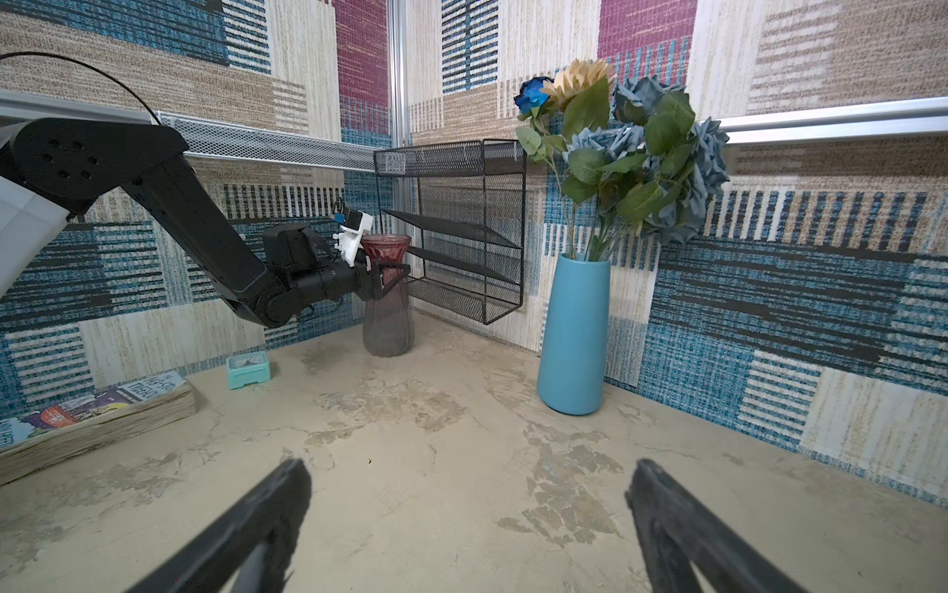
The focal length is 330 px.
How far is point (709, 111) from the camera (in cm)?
46.2
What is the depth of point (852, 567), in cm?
29.9
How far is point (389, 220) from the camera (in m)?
0.92
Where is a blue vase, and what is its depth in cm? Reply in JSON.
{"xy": [577, 314], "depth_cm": 45.8}
